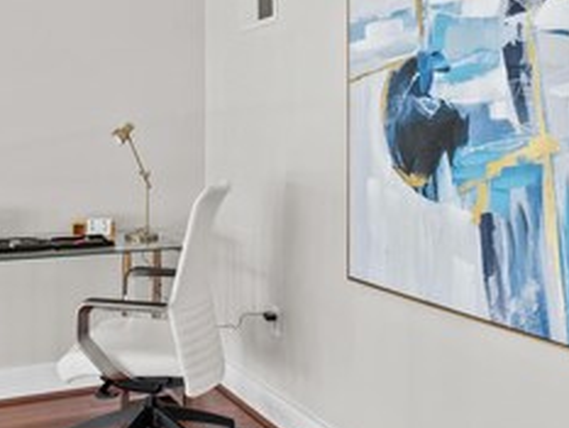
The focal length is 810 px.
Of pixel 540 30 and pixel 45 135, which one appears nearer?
pixel 540 30

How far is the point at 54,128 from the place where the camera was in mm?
3820

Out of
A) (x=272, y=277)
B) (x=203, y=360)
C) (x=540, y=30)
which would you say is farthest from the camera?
(x=272, y=277)

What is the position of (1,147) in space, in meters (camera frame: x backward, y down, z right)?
(-3.72, -0.31, -1.32)

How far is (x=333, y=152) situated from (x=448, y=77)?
0.74m

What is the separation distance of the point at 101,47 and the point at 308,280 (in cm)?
161

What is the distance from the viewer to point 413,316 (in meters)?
2.55

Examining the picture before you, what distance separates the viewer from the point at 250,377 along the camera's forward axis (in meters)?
3.66

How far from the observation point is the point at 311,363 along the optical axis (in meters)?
3.18

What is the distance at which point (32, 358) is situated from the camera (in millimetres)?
3840

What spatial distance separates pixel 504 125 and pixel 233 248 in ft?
6.26

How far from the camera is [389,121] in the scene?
257 centimetres

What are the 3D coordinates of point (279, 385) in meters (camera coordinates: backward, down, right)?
(-3.42, 0.70, -0.03)

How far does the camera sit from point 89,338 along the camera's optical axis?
284cm

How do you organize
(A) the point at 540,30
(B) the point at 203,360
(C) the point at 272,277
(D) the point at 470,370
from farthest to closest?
(C) the point at 272,277
(B) the point at 203,360
(D) the point at 470,370
(A) the point at 540,30

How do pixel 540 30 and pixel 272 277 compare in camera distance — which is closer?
pixel 540 30

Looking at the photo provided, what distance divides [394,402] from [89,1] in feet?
7.83

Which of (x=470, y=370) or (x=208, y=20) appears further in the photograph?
(x=208, y=20)

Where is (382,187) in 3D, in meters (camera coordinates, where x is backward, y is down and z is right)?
(-2.63, -0.09, 0.31)

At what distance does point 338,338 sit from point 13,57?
2.01 m

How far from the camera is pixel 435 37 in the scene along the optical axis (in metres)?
2.33

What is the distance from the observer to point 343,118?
2.87 metres

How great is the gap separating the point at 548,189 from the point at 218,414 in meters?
1.95
